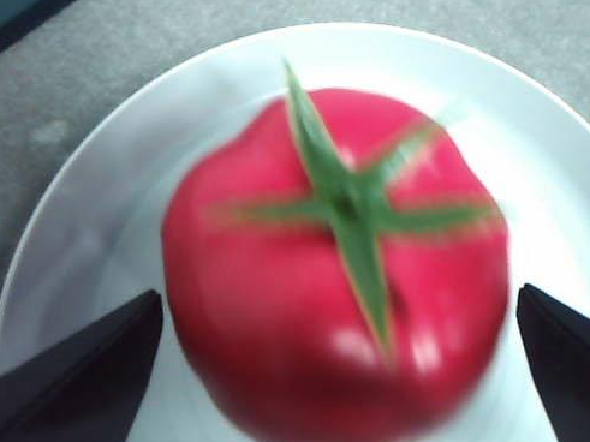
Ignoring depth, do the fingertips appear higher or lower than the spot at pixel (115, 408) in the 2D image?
Higher
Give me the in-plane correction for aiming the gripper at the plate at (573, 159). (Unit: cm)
Right: 7.4cm; up: 1.2cm
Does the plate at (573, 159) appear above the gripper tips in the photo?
Yes
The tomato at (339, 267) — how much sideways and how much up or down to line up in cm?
Left: 0.1cm; up: 1.9cm
